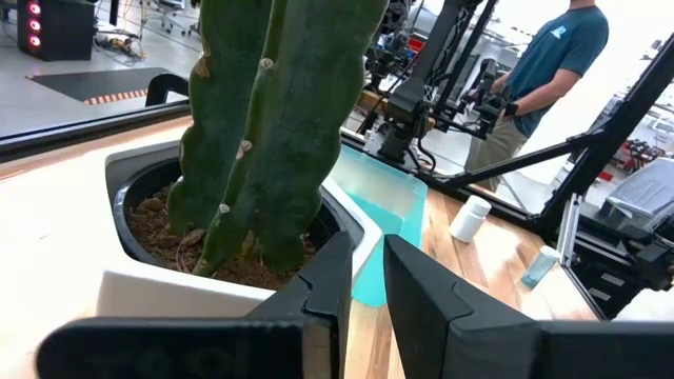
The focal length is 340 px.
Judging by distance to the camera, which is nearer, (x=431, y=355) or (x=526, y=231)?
(x=431, y=355)

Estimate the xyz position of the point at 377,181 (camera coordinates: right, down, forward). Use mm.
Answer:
(67, -19, 606)

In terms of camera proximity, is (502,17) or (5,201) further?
(502,17)

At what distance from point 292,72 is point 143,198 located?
10.5 centimetres

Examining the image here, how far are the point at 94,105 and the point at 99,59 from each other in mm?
1058

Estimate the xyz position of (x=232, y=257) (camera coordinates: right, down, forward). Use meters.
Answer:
(-0.051, 0.031, 0.161)

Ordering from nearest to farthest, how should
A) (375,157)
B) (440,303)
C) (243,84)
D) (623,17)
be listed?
(440,303) → (243,84) → (375,157) → (623,17)

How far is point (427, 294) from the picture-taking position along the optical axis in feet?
0.220

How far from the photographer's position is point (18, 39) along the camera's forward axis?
8.968 ft

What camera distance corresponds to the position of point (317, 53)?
5.16 inches

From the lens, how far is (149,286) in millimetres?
117

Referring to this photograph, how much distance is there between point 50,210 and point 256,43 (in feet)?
1.034

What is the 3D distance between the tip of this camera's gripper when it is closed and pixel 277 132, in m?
0.064

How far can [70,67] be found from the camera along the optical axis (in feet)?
9.235

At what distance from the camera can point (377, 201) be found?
609 millimetres

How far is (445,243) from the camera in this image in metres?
0.550

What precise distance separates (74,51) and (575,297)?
3.778 m

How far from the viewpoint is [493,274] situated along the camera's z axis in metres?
0.513

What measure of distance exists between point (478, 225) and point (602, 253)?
13.92 inches

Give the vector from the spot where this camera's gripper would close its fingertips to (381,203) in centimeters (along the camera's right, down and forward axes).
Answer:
(6.4, 0.1, 49.2)

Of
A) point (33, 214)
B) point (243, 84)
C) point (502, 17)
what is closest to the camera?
point (243, 84)

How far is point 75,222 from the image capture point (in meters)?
0.319

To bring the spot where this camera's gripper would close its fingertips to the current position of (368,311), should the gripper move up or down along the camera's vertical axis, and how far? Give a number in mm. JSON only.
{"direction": "down", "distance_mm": 102}

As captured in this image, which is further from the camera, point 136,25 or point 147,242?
point 136,25

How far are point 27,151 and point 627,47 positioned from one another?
3.925 meters

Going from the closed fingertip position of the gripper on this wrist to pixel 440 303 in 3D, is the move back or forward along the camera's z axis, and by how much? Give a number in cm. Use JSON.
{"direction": "back", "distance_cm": 4.6}

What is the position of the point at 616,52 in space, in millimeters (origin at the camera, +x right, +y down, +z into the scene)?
(2386, -1210, 2906)
